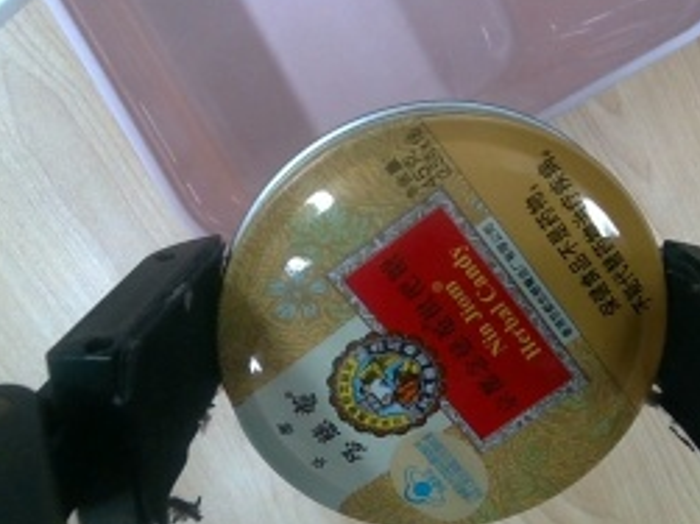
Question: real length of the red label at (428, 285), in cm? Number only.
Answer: 3.2

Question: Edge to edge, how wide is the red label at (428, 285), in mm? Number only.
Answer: 14

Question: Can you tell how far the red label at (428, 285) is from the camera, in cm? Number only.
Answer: 8.5

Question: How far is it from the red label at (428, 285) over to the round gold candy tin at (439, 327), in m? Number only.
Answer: 0.006

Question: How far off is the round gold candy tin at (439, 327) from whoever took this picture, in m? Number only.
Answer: 0.087

